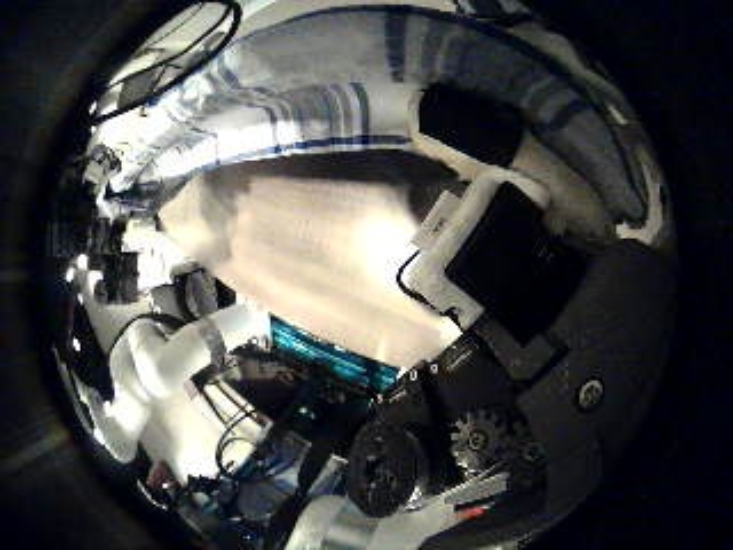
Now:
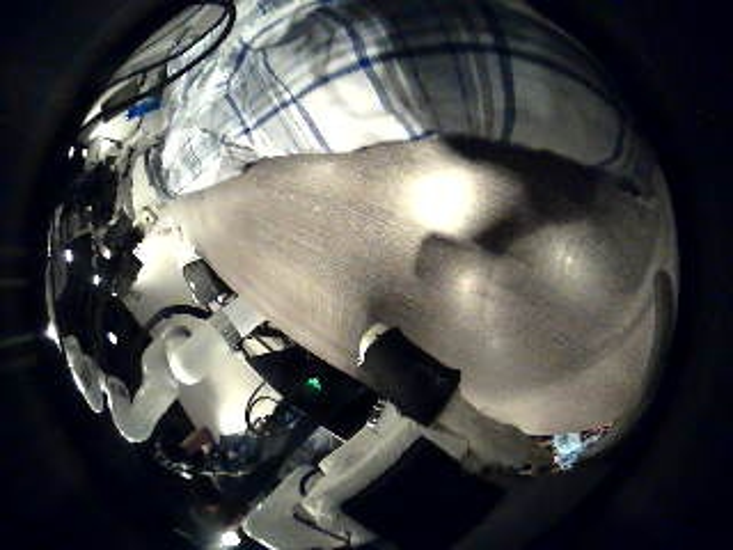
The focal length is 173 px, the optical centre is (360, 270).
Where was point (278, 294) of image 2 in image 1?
[315, 264]
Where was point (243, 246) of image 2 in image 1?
[286, 218]
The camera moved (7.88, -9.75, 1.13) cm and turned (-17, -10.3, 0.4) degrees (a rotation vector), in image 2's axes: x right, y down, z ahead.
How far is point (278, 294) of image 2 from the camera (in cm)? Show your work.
Same point in image 1: (315, 264)
Lens distortion: small
With the camera's turn undone = (315, 264) rotated by (17, 10.3, -0.4) degrees = (345, 212)
Disparity in y = 212 - 294 = -82 px
Pixels from centre = 212 - 270 = -58 px
Depth = (focal length * move down - pixels from centre * move ahead) / disparity = (173 * (-9.75) - (-58) * 1.13) / (-82) = (-1686.75 - (-65.54)) / (-82) = -1621.21 / (-82) = 19.8 cm
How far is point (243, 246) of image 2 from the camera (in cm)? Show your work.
Same point in image 1: (286, 218)
Lens distortion: too large to triangulate
Depth ≈ 18.2 cm
